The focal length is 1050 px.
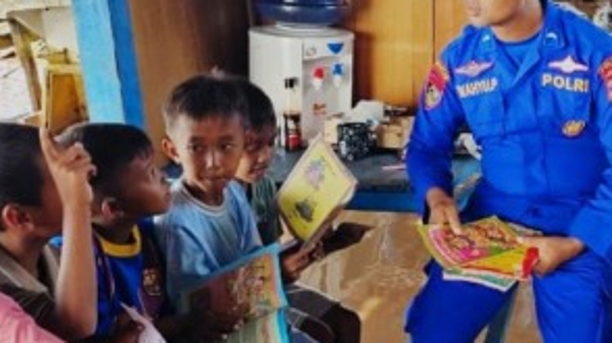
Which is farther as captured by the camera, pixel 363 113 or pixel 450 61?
pixel 363 113

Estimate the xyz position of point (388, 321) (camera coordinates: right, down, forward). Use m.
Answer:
(0.43, 0.79, 5.47)

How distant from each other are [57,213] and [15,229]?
3.1 inches

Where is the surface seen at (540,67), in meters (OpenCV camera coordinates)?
(0.60, -0.27, 2.62)

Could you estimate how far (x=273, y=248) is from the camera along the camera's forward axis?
89.9 inches

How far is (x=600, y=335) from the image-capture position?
243 cm

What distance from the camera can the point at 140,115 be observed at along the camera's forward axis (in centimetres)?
315

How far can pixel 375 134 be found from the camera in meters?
4.04

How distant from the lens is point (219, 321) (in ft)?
7.52

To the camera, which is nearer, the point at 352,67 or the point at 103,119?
the point at 103,119

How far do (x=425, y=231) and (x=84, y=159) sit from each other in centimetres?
98

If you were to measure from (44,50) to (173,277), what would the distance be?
8.52 metres

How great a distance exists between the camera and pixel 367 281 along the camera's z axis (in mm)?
6042

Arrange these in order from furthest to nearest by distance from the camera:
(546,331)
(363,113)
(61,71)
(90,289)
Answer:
(61,71), (363,113), (546,331), (90,289)

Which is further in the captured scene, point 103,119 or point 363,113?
point 363,113

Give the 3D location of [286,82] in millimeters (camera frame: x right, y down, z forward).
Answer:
(-74, -355, 4207)

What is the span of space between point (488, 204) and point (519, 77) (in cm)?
36

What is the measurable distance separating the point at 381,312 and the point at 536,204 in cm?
298

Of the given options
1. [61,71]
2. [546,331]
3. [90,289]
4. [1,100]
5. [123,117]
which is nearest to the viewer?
[90,289]

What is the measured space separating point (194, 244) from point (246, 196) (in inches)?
10.4

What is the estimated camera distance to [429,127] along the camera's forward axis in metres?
2.84

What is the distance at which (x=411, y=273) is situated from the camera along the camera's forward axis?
6.14 meters

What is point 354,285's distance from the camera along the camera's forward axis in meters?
5.99
